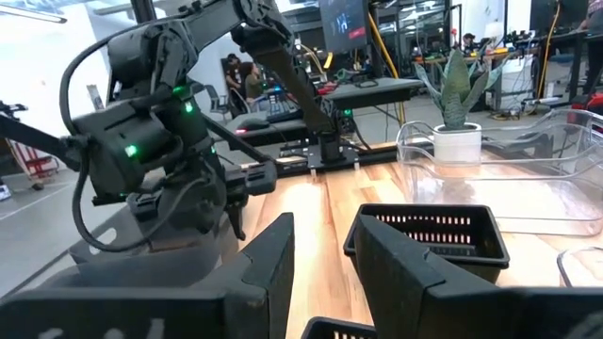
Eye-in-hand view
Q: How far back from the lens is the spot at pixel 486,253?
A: About 13.2 inches.
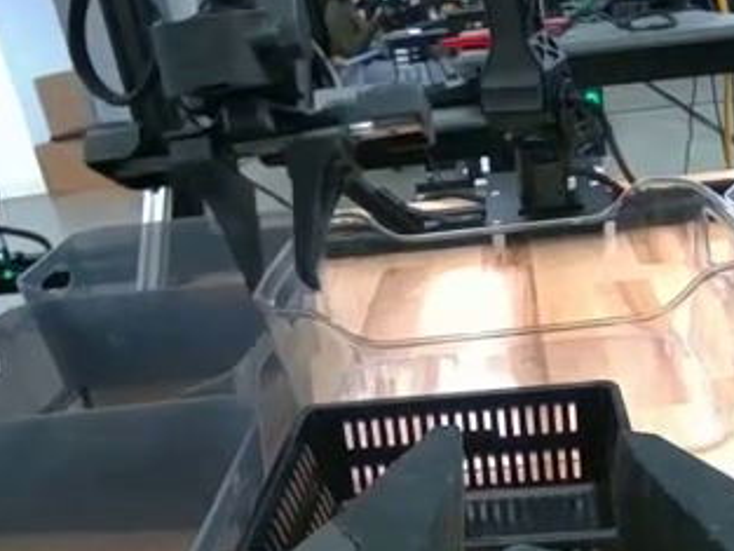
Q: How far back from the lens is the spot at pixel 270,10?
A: About 14.5 inches.
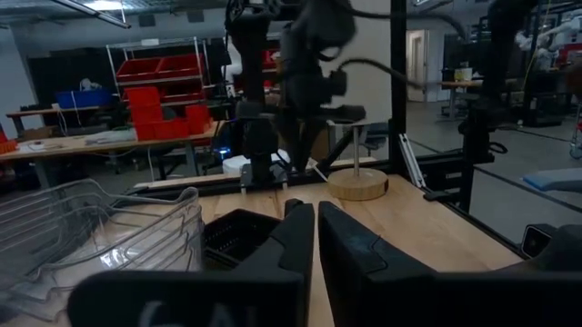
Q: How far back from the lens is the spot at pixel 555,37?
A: About 158.3 inches.
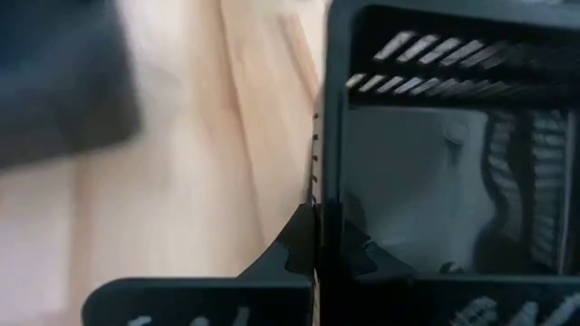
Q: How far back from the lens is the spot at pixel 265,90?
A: About 12.2 inches.
